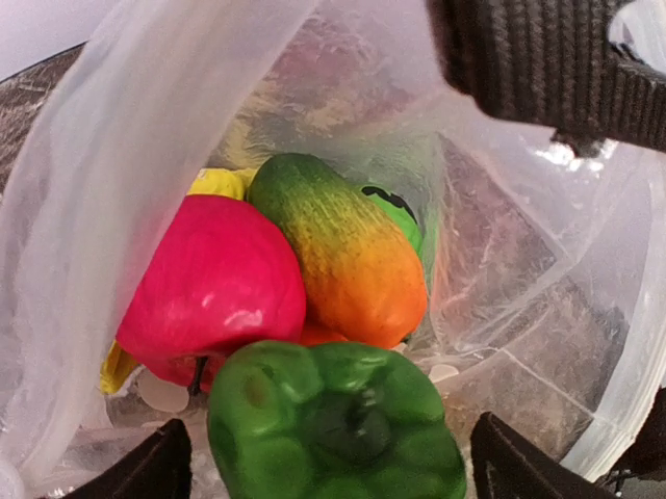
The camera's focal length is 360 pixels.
Query: how about the spot at (47, 42), is it farther than 10 cm from the camera
[A] No [B] Yes
Result: B
Query: how about the spot at (331, 461), is it farther than 3 cm from the camera
[A] No [B] Yes
Result: B
Query: how about the spot at (133, 455), is it farther than 2.8 cm from the camera
[A] No [B] Yes
Result: B
Query: how about the spot at (232, 422), is it farther than 5 cm from the camera
[A] Yes [B] No
Result: A
Query: how about the spot at (517, 469), is it farther than 5 cm from the camera
[A] No [B] Yes
Result: B
Query: how about the spot at (330, 480), is it farther than 4 cm from the camera
[A] No [B] Yes
Result: B
Query: How far into the scene is the spot at (391, 429), counting from the camera?
[A] 8.3 cm [B] 4.6 cm
Result: A
